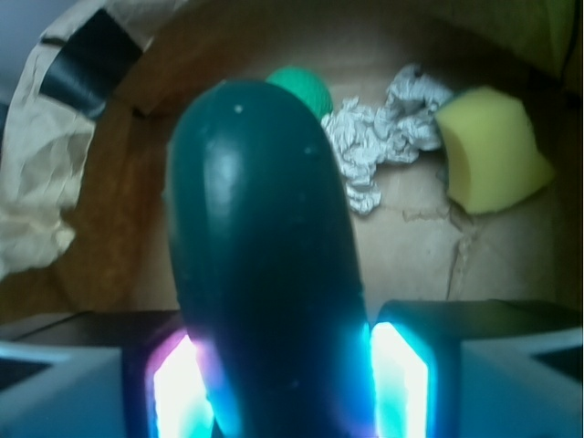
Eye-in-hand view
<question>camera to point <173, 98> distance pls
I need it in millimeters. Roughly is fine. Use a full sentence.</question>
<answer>From where the picture was taken, point <173, 98> is about 191 mm away.</answer>
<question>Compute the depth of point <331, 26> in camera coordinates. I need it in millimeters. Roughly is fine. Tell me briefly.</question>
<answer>Measured from the camera, point <331, 26> is 150 mm away.</answer>
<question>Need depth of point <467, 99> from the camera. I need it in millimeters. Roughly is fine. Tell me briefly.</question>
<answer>The photo places point <467, 99> at a depth of 117 mm.</answer>
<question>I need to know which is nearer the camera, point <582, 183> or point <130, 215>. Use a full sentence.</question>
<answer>Comparing how far point <582, 183> and point <130, 215> are from the camera, the nearer is point <582, 183>.</answer>
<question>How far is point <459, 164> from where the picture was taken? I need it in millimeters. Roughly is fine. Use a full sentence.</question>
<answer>The distance from the camera to point <459, 164> comes out to 127 mm.</answer>
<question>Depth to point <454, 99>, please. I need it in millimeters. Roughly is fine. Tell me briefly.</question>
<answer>The distance between the lens and point <454, 99> is 122 mm.</answer>
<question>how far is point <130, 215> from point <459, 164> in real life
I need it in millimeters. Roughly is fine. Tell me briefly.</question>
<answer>The distance of point <459, 164> from point <130, 215> is about 195 mm.</answer>
